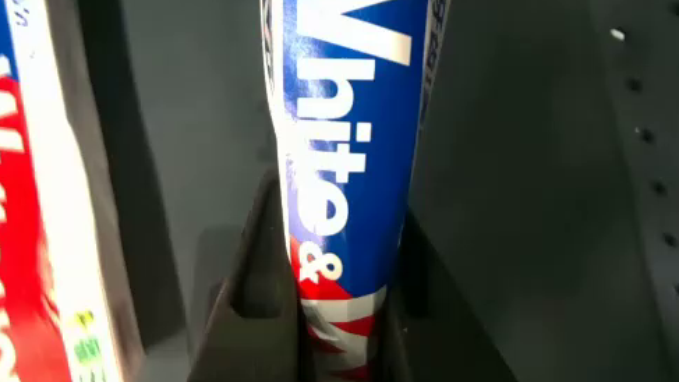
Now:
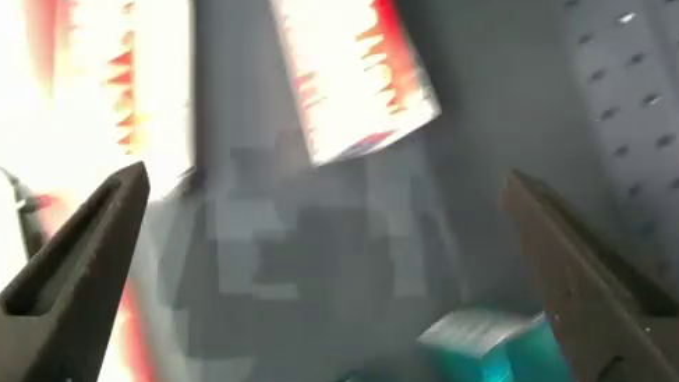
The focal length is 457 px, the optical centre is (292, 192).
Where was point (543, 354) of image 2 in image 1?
out of view
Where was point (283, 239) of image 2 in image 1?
out of view
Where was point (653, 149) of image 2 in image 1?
out of view
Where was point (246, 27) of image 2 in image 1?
[177, 135]
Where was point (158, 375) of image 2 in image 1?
out of view
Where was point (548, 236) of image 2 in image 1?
on the gripper
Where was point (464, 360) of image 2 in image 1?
out of view
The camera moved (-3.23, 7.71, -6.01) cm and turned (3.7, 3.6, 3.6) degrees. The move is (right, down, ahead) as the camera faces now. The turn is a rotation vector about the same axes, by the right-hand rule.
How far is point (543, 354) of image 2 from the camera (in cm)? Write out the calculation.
Match in image 1: out of view, so can't triangulate
Depth ≈ 19.7 cm
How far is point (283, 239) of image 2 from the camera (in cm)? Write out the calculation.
Match in image 1: out of view, so can't triangulate
Depth ≈ 23.1 cm
